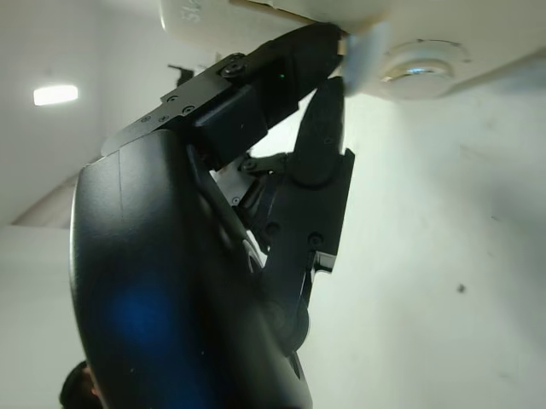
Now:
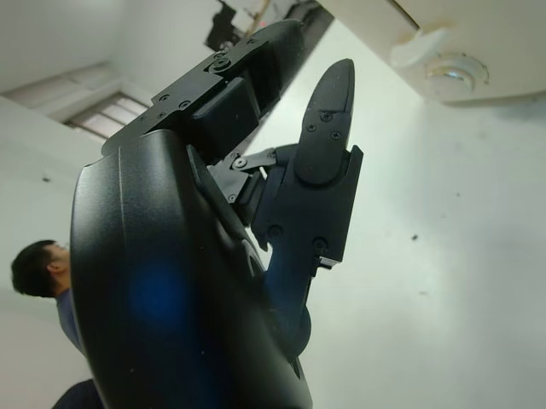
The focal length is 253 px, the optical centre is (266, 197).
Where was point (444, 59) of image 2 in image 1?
[396, 55]
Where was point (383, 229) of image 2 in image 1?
[414, 276]
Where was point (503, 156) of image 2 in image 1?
[534, 147]
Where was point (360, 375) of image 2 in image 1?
out of view
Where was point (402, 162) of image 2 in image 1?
[400, 181]
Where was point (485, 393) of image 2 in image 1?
out of view
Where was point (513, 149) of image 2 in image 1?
[544, 134]
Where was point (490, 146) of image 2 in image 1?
[509, 136]
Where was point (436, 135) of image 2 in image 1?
[427, 138]
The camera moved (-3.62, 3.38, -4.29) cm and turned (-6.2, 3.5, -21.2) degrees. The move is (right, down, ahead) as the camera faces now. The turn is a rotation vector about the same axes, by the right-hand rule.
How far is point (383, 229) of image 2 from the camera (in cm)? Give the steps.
In image 1: (414, 276)
Lens distortion: small
Without the rotation = (414, 276) rotated by (6.2, -3.5, 21.2) degrees = (359, 287)
Parallax in y = 287 - 229 = 58 px
Pixels from centre = 287 - 197 = 90 px
Depth = (focal length * move down - pixels from centre * move ahead) / parallax = (253 * 3.38 - 90 * (-4.29)) / 58 = (855.14 - (-386.1)) / 58 = 1241.24 / 58 = 21.4 cm
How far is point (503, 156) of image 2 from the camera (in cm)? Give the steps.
In image 1: (534, 147)
Lens distortion: too large to triangulate
Depth ~ 15.2 cm
